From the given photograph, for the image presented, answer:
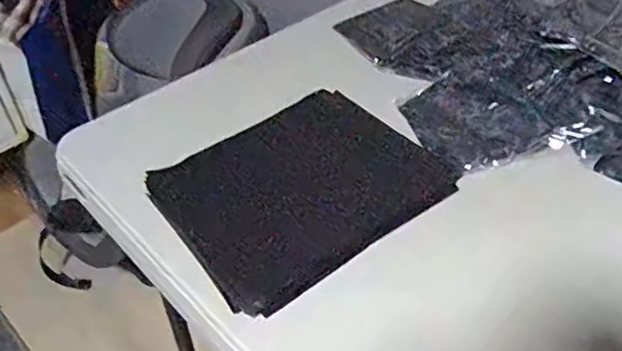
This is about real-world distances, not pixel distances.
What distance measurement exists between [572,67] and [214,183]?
40.5 cm

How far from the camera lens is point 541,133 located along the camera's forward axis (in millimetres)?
625

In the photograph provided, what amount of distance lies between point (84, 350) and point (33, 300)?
0.606 ft

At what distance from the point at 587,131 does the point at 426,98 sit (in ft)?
0.587

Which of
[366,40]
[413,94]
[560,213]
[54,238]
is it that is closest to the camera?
[560,213]

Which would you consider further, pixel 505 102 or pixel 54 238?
pixel 54 238

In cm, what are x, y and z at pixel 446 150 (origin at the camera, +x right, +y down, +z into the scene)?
(14.9, -2.7, 64.3)

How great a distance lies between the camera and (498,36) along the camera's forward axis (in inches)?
27.91

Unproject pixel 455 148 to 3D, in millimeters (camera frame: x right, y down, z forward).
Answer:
(158, -30, 641)

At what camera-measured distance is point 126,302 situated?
58.58 inches

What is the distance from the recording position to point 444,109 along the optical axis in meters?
0.678

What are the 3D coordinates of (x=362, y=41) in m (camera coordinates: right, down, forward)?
(0.070, -0.181, 0.792)

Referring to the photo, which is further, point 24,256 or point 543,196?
point 24,256

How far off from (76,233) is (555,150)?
1.088 m

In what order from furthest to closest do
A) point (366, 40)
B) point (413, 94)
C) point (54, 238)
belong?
point (54, 238)
point (366, 40)
point (413, 94)

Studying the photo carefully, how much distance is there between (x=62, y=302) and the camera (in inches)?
57.18

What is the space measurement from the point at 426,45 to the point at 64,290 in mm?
1102

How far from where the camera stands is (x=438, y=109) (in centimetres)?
68.3

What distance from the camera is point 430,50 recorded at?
29.25 inches

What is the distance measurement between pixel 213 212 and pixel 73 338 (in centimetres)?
109.1

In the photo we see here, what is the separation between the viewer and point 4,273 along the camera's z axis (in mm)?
1398

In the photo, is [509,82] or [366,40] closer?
[509,82]

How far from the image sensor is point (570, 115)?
2.060ft
